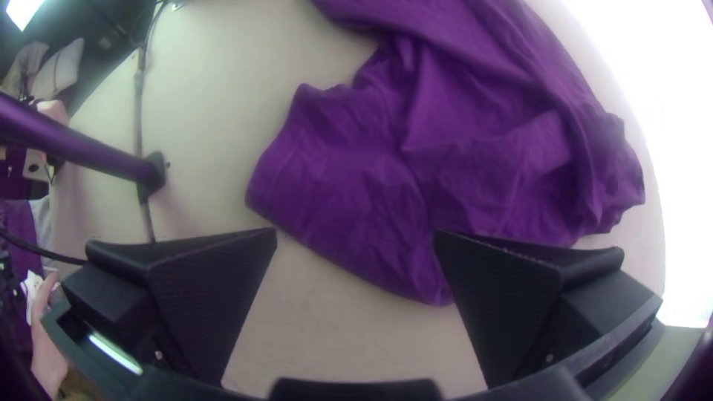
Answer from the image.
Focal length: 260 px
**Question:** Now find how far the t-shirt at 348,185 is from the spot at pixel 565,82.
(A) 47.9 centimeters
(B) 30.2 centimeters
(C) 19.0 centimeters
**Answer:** B

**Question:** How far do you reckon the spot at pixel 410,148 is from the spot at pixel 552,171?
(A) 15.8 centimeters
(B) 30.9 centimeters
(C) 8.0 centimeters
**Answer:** A

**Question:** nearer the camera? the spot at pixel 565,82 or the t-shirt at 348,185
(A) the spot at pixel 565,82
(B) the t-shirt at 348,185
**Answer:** B

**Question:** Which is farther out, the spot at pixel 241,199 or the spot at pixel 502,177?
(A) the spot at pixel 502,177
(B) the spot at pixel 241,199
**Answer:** B

